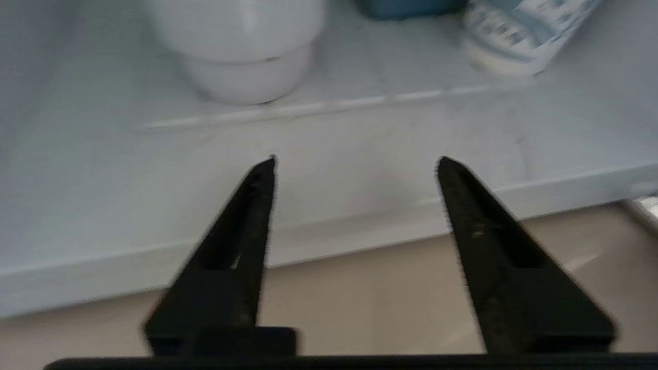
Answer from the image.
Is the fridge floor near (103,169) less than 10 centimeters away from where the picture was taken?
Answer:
no
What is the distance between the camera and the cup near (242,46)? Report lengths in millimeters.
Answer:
about 130 millimeters
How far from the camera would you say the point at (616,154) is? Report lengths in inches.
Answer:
about 6.2 inches
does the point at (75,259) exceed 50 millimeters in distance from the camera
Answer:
yes
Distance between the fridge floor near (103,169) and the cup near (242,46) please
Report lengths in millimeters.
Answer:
about 82 millimeters
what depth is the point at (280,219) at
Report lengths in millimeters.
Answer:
about 137 millimeters
